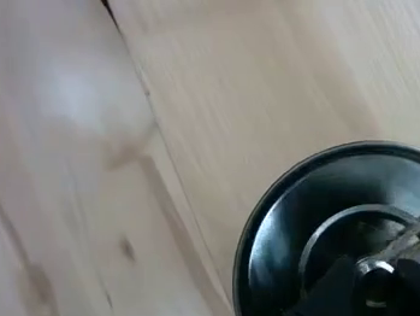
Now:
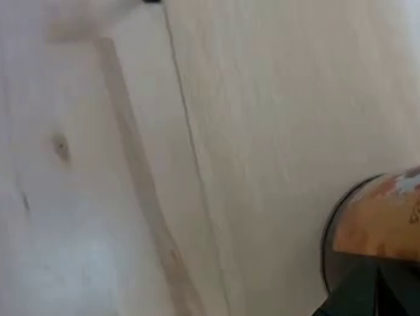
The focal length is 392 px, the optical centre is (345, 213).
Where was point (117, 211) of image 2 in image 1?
[177, 291]
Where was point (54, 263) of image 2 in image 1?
out of view
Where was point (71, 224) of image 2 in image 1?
[145, 309]
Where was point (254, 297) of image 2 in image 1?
out of view
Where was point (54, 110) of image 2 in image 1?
[118, 221]
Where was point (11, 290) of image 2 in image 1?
out of view
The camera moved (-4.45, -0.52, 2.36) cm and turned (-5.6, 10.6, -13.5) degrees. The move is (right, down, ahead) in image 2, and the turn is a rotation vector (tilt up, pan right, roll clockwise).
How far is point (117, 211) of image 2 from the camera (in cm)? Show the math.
Match in image 1: (177, 291)
Lens distortion: small
With the camera's turn undone = (177, 291) rotated by (5.6, -10.6, 13.5) degrees = (75, 204)
Parallax in x = 75 - 117 = -42 px
Pixels from centre = 75 - 345 = -270 px
Depth = (focal length × move right - pixels from centre × move ahead) / parallax = (392 × (-4.45) - (-270) × 2.36) / (-42) = (-1744.4 - (-637.2)) / (-42) = -1107.2 / (-42) = 26.4 cm
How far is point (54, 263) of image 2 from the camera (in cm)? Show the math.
Match in image 1: out of view, so can't triangulate
Estimated depth ≈ 25.2 cm
